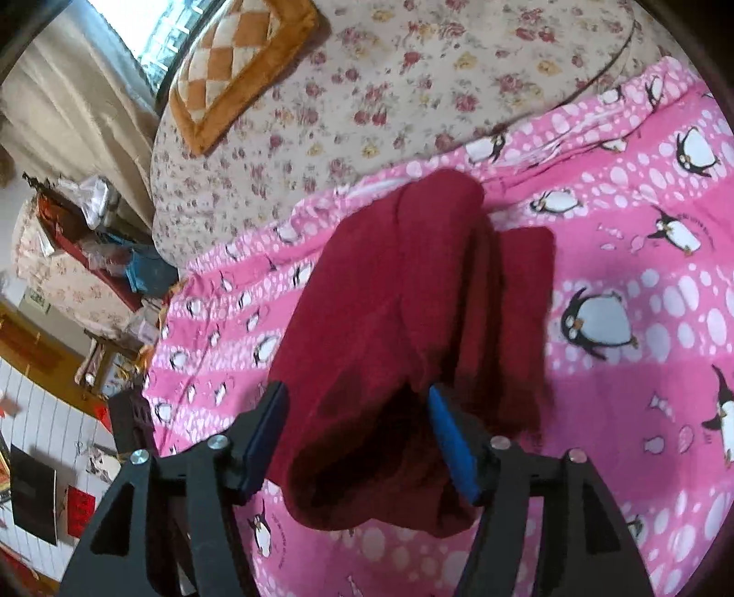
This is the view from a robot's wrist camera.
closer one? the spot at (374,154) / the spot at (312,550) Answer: the spot at (312,550)
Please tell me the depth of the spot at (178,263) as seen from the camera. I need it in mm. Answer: around 834mm
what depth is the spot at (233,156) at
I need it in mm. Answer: around 454mm
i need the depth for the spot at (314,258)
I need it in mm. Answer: around 441mm
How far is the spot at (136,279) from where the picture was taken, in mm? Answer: around 877mm
